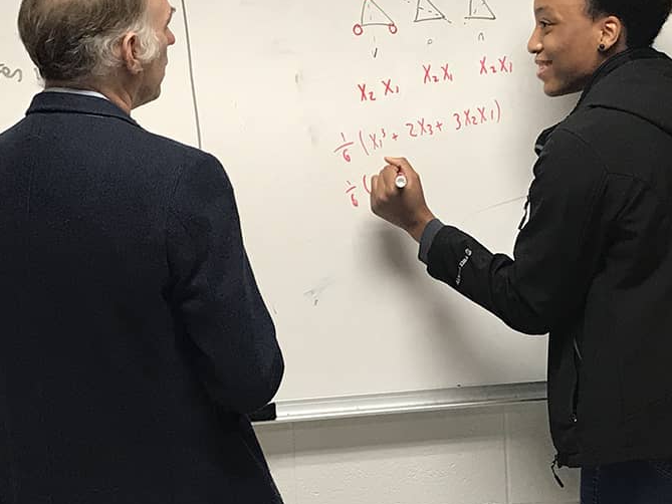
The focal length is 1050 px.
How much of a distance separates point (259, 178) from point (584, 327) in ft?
2.09

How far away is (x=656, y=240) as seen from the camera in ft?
5.09

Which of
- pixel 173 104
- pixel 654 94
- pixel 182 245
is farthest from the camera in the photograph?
pixel 173 104

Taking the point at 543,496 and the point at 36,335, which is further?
the point at 543,496

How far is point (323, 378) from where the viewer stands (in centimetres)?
193

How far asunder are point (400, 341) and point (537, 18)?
0.63 meters

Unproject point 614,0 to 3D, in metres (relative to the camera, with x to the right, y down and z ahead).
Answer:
(0.45, -0.41, 1.67)

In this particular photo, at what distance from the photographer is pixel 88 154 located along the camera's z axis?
1314 mm

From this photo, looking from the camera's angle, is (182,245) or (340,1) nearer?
(182,245)

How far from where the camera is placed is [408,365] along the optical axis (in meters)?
1.95

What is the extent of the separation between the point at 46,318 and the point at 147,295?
14cm

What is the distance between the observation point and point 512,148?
6.34ft

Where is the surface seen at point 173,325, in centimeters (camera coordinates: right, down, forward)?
(-21, 9, 136)

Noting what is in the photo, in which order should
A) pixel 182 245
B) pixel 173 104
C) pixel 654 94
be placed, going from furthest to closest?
pixel 173 104
pixel 654 94
pixel 182 245

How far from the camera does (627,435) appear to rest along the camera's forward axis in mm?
1580

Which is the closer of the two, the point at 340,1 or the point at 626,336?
the point at 626,336

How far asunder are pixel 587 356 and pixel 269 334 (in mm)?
515

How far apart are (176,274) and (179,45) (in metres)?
0.65

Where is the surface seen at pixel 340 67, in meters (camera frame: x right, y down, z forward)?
(0.01, -0.33, 1.88)

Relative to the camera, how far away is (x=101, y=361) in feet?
4.46

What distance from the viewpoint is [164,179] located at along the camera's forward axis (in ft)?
4.28

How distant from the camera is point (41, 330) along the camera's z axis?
1364 millimetres

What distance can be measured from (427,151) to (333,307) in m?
0.33
